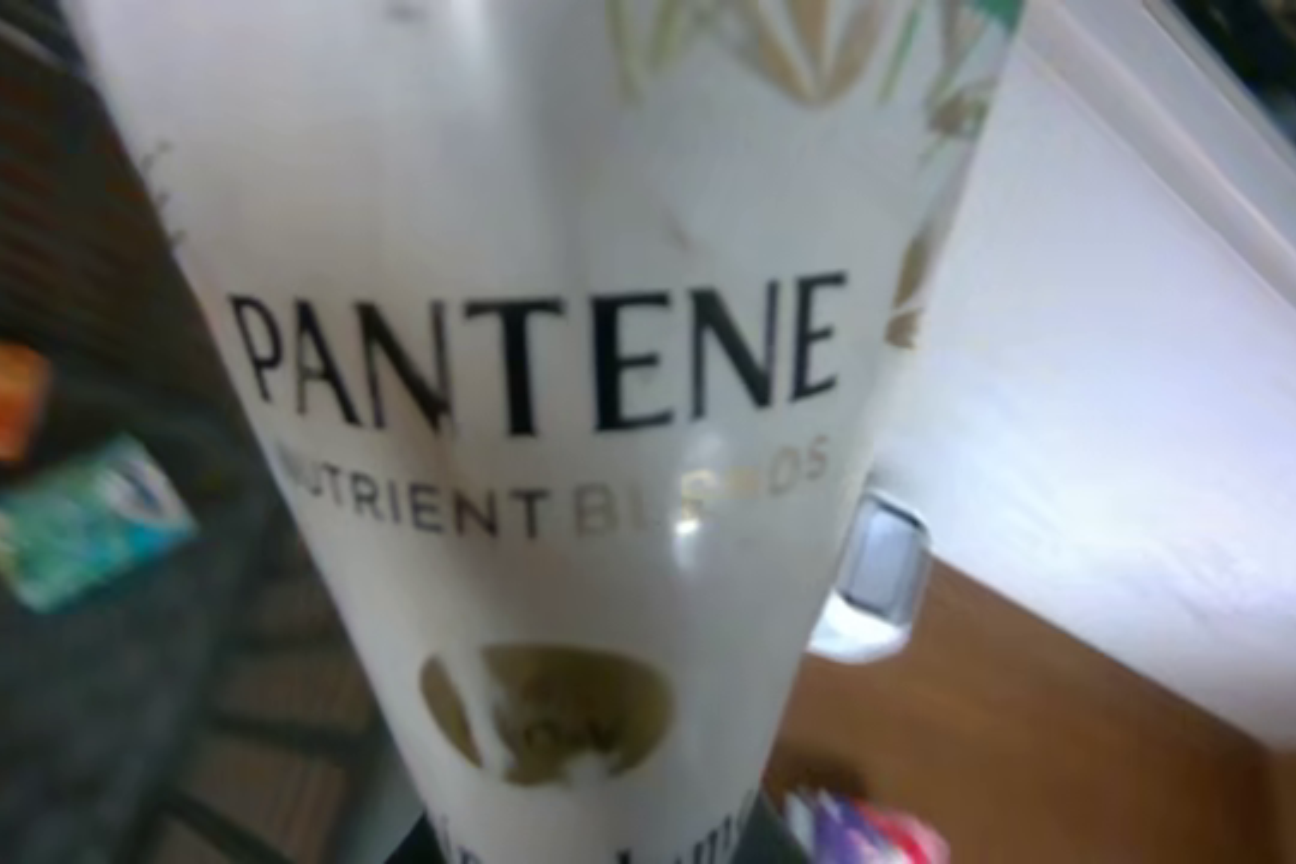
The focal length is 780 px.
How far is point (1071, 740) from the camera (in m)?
0.79
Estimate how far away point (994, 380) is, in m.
0.51
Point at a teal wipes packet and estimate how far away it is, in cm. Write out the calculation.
Position in the image: (94, 517)
Opposite edges: (51, 471), (109, 579)
Apparent span = sqrt((109 - 51)**2 + (579 - 471)**2) = 123 px
True span ~ 5.9 cm
Depth = focal length * true span / apparent span = 780 * 5.9 / 123 = 37.4 cm
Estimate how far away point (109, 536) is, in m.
0.37
